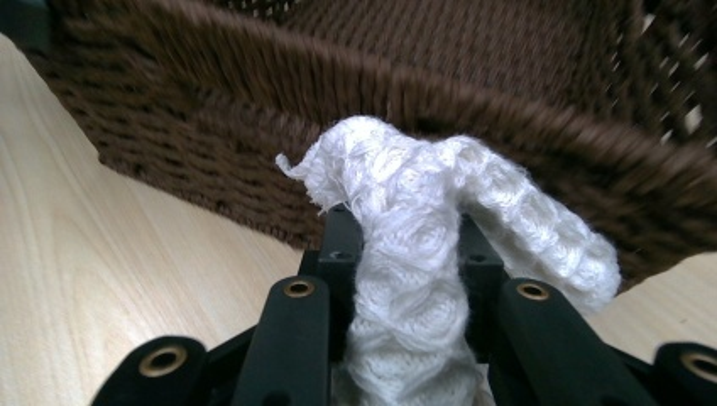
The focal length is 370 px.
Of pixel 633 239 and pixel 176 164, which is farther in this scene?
pixel 176 164

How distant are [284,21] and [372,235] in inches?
11.82

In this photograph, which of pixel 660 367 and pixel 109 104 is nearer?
pixel 660 367

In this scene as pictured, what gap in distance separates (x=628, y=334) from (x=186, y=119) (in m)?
0.224

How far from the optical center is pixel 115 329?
16.5 cm

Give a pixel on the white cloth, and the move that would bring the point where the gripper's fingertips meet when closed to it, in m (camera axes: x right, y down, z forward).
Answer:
[406, 254], offset (0.001, 0.003, -0.042)

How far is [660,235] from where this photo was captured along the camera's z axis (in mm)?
98

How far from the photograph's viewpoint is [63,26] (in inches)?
5.05

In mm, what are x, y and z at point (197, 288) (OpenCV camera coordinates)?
(-78, 42, 179)

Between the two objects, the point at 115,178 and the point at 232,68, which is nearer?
the point at 232,68

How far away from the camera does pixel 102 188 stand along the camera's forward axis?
210 millimetres

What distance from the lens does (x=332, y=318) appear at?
0.075 meters

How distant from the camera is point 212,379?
6.1cm

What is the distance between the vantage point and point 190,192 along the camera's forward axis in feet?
0.645

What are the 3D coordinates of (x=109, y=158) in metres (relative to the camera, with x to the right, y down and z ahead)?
(-0.143, -0.026, 0.210)

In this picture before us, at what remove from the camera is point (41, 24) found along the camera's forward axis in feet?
0.398

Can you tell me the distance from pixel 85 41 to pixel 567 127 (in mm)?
159

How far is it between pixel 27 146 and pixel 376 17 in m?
0.278
